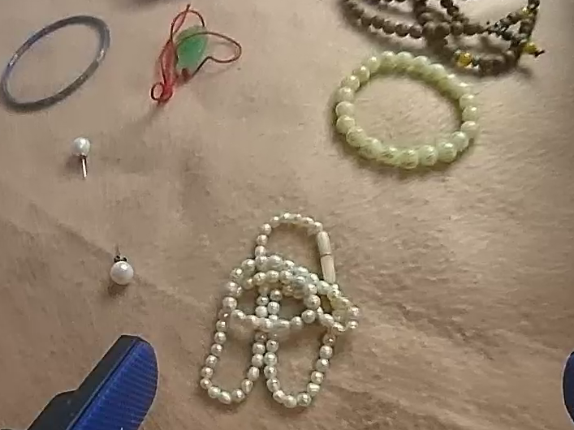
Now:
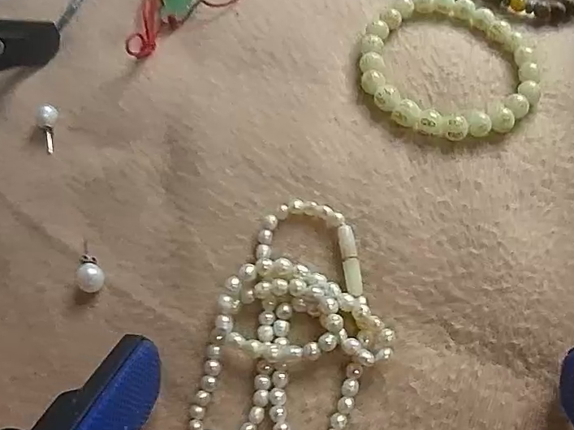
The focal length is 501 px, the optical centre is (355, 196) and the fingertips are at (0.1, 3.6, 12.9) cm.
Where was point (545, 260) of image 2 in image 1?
[479, 258]
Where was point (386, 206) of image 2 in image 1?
[354, 217]
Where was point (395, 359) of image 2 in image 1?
[360, 331]
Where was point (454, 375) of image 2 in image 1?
[406, 344]
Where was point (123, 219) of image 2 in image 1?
[147, 229]
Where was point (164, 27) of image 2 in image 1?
[179, 78]
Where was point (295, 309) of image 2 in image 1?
[284, 293]
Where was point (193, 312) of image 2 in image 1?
[204, 297]
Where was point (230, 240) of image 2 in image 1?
[233, 243]
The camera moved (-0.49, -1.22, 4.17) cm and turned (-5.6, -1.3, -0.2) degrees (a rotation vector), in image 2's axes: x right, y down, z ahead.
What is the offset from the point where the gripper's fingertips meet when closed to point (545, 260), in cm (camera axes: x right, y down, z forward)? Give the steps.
Match in image 1: (479, 258)
Lens distortion: too large to triangulate
Depth by eye ≈ 12.7 cm
Right of the camera ≈ 5.1 cm
Down from the camera ≈ 1.7 cm
From the fingertips = (right, down, depth) − fingertips = (5.1, 1.7, 12.7) − (0.1, 3.6, 12.9) = (5.0, -1.9, -0.2) cm
Would closing now pinch that exact spot? no
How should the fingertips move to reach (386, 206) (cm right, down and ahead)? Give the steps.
Match in image 1: (354, 217)
Lens distortion: small
Corrected for the turn = (354, 217) rotated by (5.6, 1.3, 0.2) degrees = (365, 168)
Shift in y = 168 − 206 = -38 px
Pixels from centre = 168 − 196 = -28 px
Depth = (focal length × move down − pixels from centre × move ahead) ÷ shift = (501 × (-1.22) − (-28) × 4.17) ÷ (-38) = (-611.22 − (-116.76)) ÷ (-38) = -494.46 ÷ (-38) = 13.0 cm
Right of the camera = (x − centre x) × depth ÷ focal length = (386 − 355) × 13.0 ÷ 501 = 0.8 cm
Down from the camera = (y − centre y) × depth ÷ focal length = (206 − 196) × 13.0 ÷ 501 = 0.3 cm
From the fingertips = (right, down, depth) − fingertips = (0.8, 0.3, 13.0) − (0.1, 3.6, 12.9) = (0.7, -3.3, 0.1) cm
Would closing now pinch that exact spot? no
